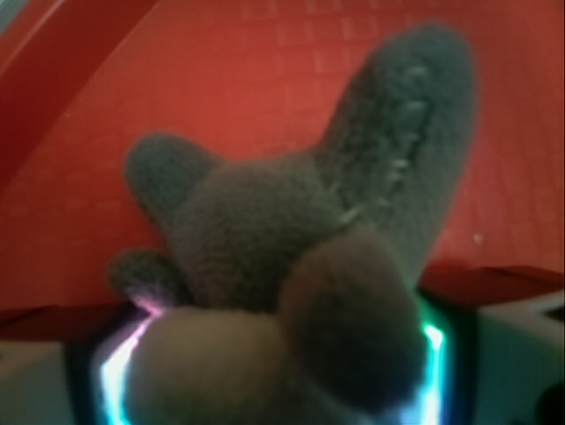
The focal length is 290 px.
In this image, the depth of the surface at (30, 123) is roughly 3.0 inches.
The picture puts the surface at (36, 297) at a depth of 3.1 inches.
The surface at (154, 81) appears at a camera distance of 3.2 inches.
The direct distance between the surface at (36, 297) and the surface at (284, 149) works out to 3.2 inches.
